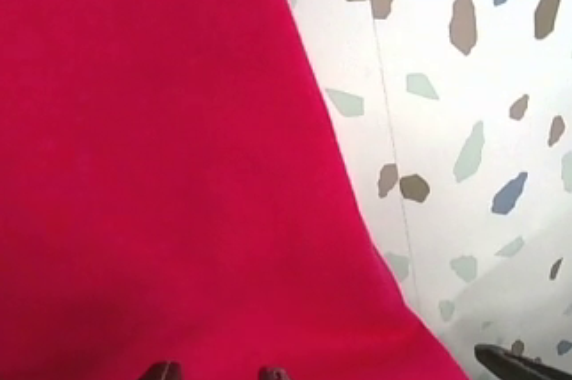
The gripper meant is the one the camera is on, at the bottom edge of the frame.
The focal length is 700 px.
Operator: does the gripper need to shift right to line up with the red cloth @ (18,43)
Robot: no
